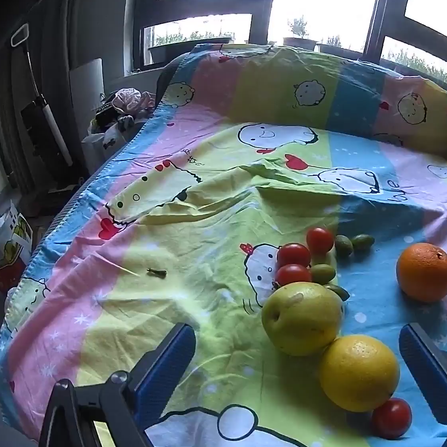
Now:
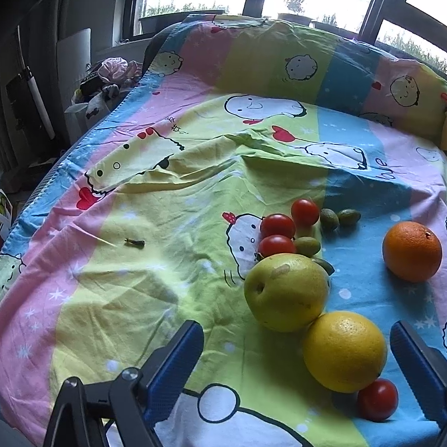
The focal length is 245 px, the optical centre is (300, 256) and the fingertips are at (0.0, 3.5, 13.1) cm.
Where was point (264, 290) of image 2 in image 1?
[280, 318]
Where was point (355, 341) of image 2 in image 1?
[367, 363]
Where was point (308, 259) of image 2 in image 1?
[321, 287]
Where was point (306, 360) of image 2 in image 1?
[321, 382]
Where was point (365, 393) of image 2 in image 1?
[379, 412]
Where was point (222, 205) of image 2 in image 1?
[240, 236]
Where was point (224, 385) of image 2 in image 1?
[243, 406]
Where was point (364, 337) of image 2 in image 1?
[376, 359]
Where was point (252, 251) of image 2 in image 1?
[270, 280]
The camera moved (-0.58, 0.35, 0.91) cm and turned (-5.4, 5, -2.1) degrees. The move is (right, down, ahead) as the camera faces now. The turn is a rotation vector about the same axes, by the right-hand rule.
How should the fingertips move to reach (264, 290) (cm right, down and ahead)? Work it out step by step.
Match in image 1: (280, 318)
Lens distortion: small
With the camera's turn undone = (280, 318) rotated by (5.4, -5, 2.1) degrees = (257, 293)
Shift in x = 257 − 264 = -7 px, too small to triangulate
Depth by eye ≈ 14.7 cm
Right of the camera = (x − centre x) × depth / focal length = (264 − 300) × 14.7 / 245 = -2.2 cm
Down from the camera = (y − centre y) × depth / focal length = (290 − 256) × 14.7 / 245 = 2.0 cm
Offset = (right, down, depth) − fingertips = (-2.2, 2.0, 14.7) − (0.0, 3.5, 13.1) = (-2.2, -1.5, 1.6) cm
If I closed now, would that point be between the fingertips? no
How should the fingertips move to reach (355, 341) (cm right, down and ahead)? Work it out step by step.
Match in image 1: (367, 363)
Lens distortion: too large to triangulate
Depth by eye ≈ 13.2 cm
Right of the camera ≈ 3.1 cm
Down from the camera ≈ 4.9 cm
Offset = (right, down, depth) − fingertips = (3.1, 4.9, 13.2) − (0.0, 3.5, 13.1) = (3.1, 1.4, 0.1) cm
If I closed now, would that point be between the fingertips? maybe
